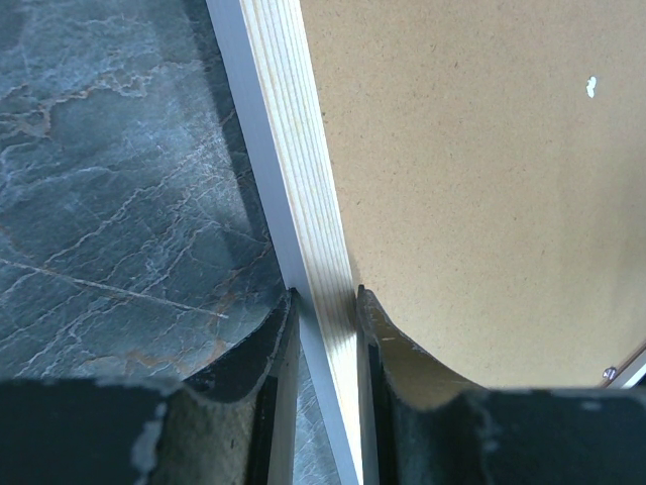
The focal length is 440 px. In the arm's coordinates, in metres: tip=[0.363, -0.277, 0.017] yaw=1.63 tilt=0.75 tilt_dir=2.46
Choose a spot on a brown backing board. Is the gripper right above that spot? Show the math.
Brown backing board: at (515, 182)
Going straight down, the gripper lands at: (313, 287)
Error right in the picture: about 0.103 m
Error up in the picture: about 0.027 m
Picture right, in the arm's axes = (cos(yaw), sin(yaw)) = (cos(1.63), sin(1.63)) = (-0.059, 0.998)
Picture up, in the arm's axes = (-sin(yaw), cos(yaw)) = (-0.998, -0.059)
Move = error right * picture right + error up * picture up = 0.103 * (-0.059, 0.998) + 0.027 * (-0.998, -0.059) = (-0.033, 0.101) m
Goal = tip + move = (0.363, -0.277) + (-0.033, 0.101) = (0.330, -0.176) m
Distance to move = sqrt((-0.033)^2 + 0.101^2) = 0.106 m
Lined up (within 0.02 m)? 0.106 >= 0.02, so no
